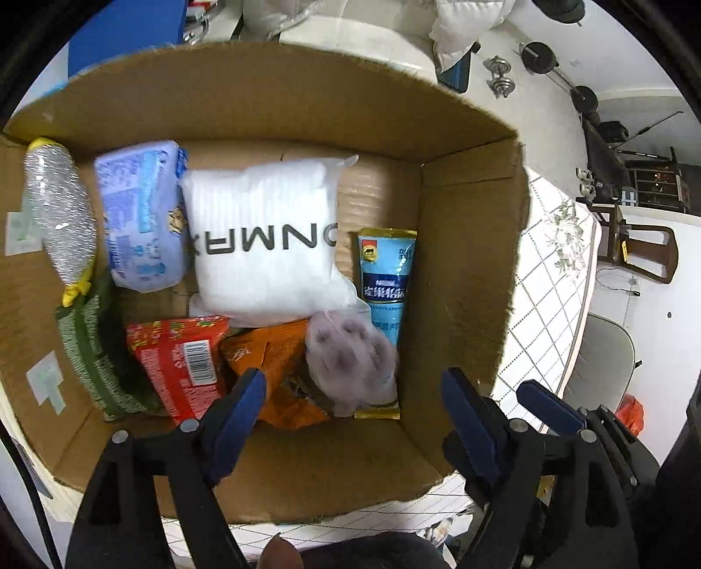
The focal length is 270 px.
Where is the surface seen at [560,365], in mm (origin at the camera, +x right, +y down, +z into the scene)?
(429, 142, 422)

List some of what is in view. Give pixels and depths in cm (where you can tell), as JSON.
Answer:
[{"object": "pale blue pack", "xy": [140, 219]}, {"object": "cardboard box", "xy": [465, 272], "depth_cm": 17.2}, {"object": "light blue Nestle pouch", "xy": [386, 280], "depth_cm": 20.5}, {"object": "lilac cloth", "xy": [351, 363]}, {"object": "white pillow pack", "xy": [267, 245], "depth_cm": 14.5}, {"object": "green cloth", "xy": [94, 350]}]

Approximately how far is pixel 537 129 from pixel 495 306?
184.6 centimetres

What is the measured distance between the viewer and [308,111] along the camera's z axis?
13.9 cm

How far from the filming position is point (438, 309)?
198 mm

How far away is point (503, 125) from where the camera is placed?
0.117m

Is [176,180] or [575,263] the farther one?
[575,263]

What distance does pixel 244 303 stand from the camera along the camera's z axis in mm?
156

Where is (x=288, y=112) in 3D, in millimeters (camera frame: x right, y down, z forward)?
(-41, -118, 138)

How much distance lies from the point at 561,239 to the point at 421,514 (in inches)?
22.43

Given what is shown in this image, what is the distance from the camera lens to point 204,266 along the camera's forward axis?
5.76 inches

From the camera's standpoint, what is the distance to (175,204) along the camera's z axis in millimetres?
134

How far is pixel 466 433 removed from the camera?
3.23 inches

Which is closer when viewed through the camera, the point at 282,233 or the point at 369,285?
the point at 282,233

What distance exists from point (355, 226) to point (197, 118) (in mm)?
151

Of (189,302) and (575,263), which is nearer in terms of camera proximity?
(189,302)

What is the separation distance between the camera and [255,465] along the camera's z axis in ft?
0.507

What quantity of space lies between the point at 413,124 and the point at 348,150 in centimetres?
6.5
